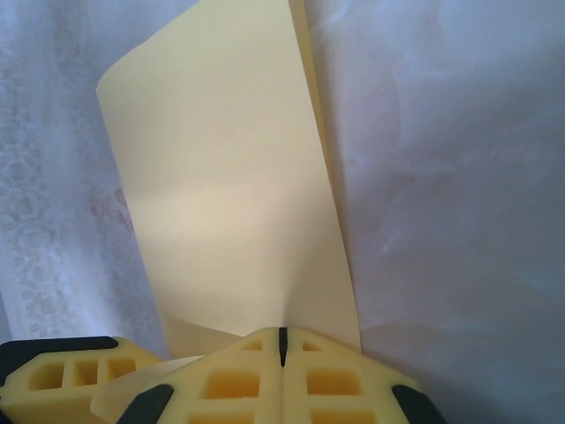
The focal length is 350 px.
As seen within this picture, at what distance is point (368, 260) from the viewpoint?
0.243 ft

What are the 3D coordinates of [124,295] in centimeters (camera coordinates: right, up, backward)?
(-8.0, -4.0, -17.4)

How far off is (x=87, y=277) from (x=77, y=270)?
0.02 meters

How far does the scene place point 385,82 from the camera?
6.4 centimetres

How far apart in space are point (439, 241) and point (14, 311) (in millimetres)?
560

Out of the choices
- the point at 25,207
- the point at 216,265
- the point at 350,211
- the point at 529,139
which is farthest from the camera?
the point at 25,207

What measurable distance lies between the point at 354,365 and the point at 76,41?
176 millimetres

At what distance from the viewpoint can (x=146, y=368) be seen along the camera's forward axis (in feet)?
0.38

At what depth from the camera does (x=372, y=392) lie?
6.2 cm

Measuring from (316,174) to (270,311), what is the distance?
41mm

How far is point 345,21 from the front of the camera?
6.7 cm

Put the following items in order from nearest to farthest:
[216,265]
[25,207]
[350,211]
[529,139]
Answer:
[529,139], [350,211], [216,265], [25,207]

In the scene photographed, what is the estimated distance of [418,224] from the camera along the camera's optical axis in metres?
0.07

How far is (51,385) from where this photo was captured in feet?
0.39

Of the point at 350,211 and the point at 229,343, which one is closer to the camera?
the point at 350,211

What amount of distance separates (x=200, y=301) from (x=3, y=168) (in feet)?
1.04

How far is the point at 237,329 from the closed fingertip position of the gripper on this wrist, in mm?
20

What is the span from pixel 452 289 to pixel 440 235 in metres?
0.01

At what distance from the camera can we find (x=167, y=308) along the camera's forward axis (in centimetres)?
13.8

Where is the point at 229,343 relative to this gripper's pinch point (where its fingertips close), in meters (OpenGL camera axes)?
(-0.018, -0.006, -0.019)

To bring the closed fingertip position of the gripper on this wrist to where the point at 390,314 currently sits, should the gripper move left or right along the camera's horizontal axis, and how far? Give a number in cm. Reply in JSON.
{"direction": "right", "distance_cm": 2.2}

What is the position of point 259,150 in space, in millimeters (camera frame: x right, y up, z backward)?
(-5, 16, -84)

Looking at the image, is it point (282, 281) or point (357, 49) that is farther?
point (282, 281)

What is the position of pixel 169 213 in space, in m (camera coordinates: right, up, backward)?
(-0.039, 0.001, -0.118)

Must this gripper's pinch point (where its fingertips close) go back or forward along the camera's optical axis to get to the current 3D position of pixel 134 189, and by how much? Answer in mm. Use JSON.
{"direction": "forward", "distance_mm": 38}

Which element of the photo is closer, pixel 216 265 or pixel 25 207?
pixel 216 265

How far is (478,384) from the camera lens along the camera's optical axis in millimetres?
63
